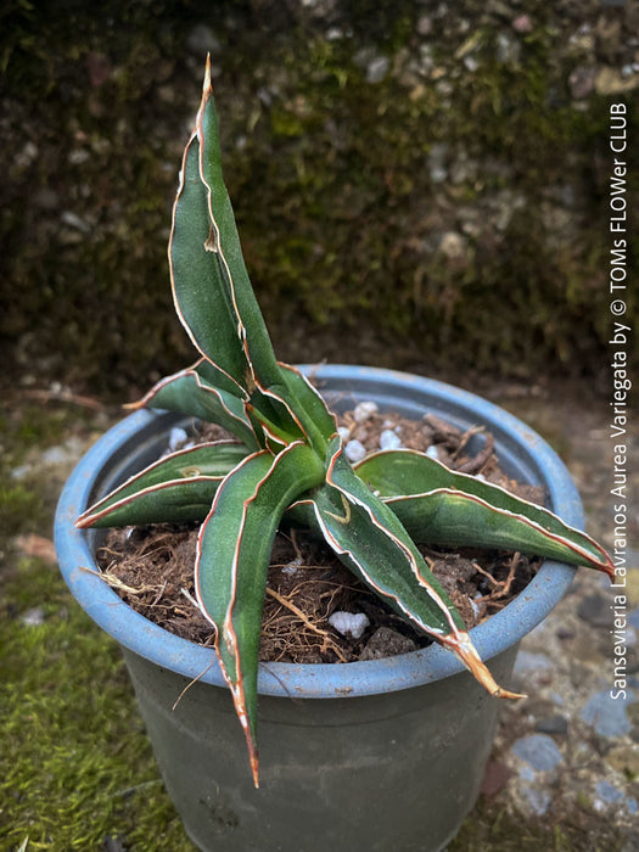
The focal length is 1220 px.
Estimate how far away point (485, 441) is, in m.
0.34
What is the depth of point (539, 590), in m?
0.28
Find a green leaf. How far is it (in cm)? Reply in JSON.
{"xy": [246, 564], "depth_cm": 25.6}
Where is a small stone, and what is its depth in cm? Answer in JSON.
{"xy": [387, 644], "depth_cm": 27.6}
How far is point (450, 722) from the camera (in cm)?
28.6
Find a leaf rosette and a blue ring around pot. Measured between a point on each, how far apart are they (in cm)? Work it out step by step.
Leaf rosette: pixel (296, 460), depth: about 27.9 cm
Blue ring around pot: pixel (325, 672), depth: about 26.0 cm
Gap in the image plane: about 4.5 cm
Depth gap = 27.9 - 26.0 = 1.9 cm
Distance = sqrt(gap in the image plane^2 + depth gap^2) = sqrt(4.5^2 + 1.9^2) = 4.9 cm
